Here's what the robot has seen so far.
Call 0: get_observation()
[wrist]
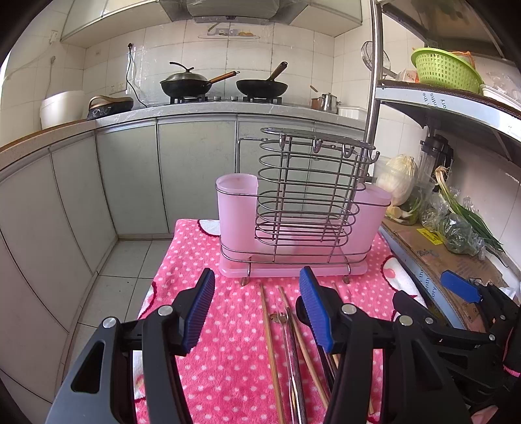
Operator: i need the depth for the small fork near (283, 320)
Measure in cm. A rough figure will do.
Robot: 27 cm
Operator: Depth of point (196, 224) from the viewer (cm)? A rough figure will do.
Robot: 44 cm
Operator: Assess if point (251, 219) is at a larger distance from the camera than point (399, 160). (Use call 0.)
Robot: no
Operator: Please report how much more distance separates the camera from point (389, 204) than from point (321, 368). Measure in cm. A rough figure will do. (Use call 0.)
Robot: 7 cm
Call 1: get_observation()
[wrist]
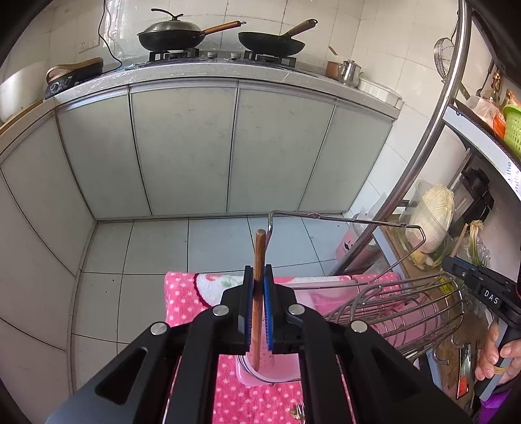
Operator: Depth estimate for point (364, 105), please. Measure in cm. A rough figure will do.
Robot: 68 cm
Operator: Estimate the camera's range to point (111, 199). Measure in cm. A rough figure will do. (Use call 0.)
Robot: 93 cm
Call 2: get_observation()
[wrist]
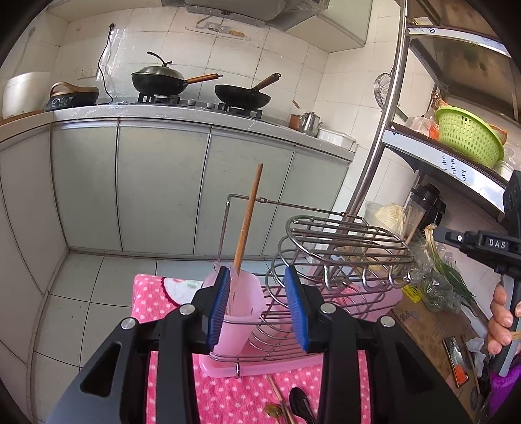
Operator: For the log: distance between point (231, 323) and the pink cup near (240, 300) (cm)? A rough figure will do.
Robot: 3 cm
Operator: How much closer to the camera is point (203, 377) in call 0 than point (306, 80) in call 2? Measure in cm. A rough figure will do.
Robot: 102 cm
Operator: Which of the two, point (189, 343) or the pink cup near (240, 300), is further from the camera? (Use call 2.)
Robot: the pink cup near (240, 300)
